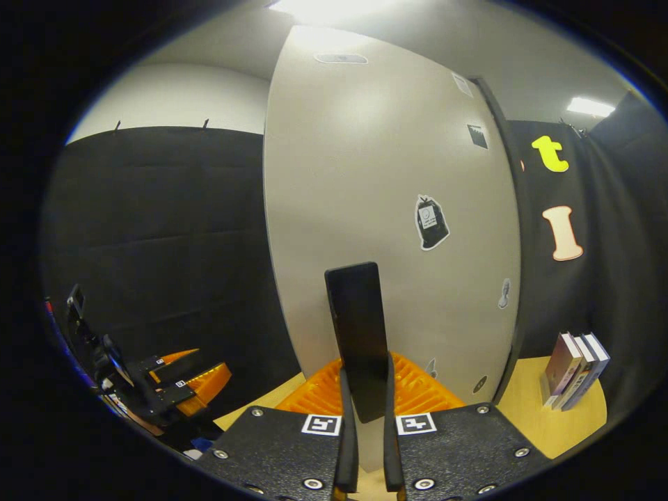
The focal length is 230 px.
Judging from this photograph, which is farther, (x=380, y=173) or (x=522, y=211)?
(x=522, y=211)

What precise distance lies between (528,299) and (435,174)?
0.309 metres

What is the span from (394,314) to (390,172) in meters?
0.133

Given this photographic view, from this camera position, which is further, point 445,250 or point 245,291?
point 245,291

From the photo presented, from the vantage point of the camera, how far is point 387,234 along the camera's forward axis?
0.169 metres

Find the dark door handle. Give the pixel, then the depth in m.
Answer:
[360, 333], 0.123 m

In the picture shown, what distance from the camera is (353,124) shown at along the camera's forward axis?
15.7cm

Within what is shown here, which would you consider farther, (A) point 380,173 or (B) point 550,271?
(B) point 550,271

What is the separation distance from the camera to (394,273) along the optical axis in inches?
6.81

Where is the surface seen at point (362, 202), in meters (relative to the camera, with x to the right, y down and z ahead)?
(0.020, -0.040, 0.160)

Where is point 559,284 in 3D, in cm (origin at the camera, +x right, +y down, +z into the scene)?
(99.4, 17.3, 60.8)

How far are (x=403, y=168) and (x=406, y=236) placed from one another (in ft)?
0.224

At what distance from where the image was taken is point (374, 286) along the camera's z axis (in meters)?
0.127

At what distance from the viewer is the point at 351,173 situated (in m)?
0.156

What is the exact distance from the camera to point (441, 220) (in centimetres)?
19.3

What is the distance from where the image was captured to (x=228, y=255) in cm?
80.4

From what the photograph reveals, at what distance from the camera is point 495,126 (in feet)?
0.846

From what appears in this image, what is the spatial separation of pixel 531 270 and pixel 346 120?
0.370 metres
